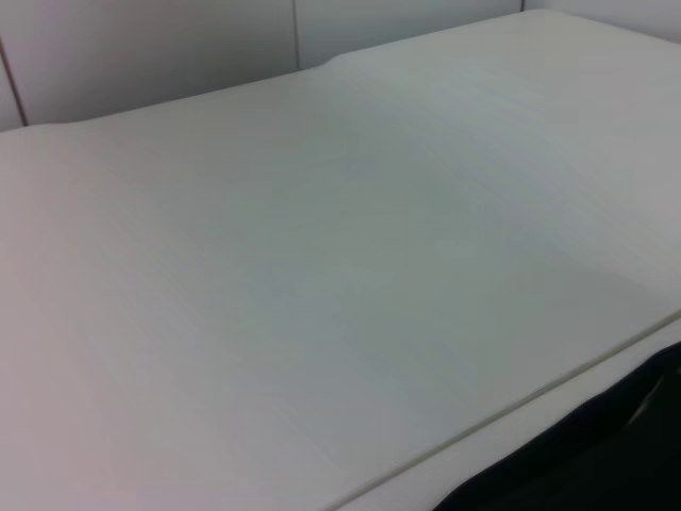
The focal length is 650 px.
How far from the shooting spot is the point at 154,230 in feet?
1.694

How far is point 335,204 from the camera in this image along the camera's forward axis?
21.27 inches

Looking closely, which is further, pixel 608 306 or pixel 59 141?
pixel 59 141

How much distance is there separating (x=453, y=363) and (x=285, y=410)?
0.338ft

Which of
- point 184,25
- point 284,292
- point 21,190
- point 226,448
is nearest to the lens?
point 226,448

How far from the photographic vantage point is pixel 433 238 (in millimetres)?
494

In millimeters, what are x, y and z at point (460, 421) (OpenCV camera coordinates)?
(68, 87, 351)

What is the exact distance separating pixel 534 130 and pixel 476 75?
0.528 feet

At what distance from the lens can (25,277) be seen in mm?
471

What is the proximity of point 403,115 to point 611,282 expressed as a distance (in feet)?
1.039

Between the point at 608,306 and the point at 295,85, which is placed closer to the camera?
the point at 608,306

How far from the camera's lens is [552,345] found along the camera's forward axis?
396 millimetres

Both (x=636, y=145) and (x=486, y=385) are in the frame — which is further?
(x=636, y=145)

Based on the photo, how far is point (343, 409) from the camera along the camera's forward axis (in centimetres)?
35.9

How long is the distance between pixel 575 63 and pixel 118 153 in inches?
21.40

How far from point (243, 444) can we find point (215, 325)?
0.100m

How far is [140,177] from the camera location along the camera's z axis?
0.590 m

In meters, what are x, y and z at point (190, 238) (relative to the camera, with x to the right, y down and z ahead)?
(-0.111, -0.016, 0.505)

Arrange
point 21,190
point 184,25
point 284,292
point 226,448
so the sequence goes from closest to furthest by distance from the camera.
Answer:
point 226,448 → point 284,292 → point 21,190 → point 184,25

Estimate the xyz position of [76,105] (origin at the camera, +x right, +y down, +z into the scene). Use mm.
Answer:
(-283, -169, 721)

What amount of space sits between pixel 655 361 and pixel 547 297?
0.254 feet

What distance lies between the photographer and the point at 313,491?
0.318 meters

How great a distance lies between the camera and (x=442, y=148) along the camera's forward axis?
2.039ft
